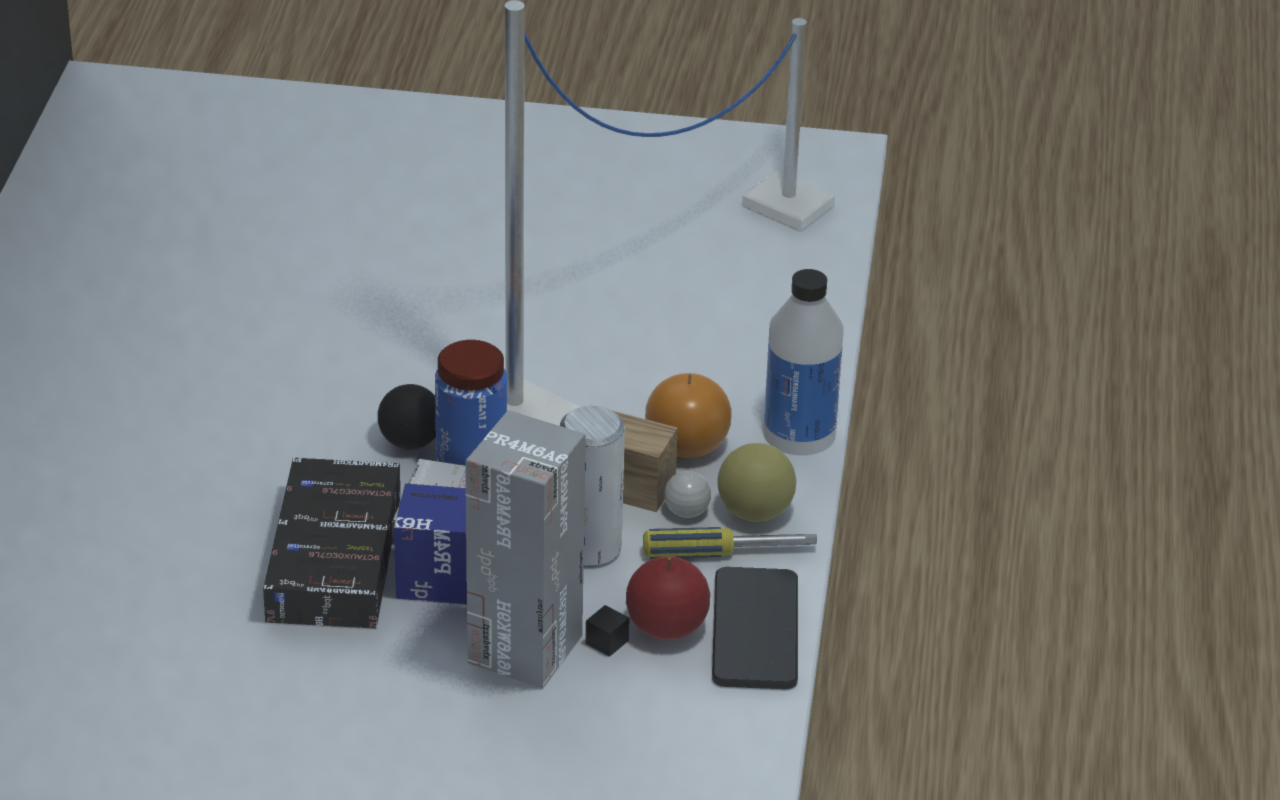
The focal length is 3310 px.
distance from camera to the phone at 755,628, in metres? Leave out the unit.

2.69

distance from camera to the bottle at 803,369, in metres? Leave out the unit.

2.83

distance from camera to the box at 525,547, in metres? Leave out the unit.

2.56

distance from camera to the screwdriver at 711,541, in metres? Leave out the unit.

2.76

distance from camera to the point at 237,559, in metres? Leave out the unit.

2.76

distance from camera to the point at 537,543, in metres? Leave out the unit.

2.55

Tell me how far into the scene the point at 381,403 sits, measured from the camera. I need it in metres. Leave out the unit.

2.86

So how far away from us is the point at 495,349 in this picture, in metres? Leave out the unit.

2.81

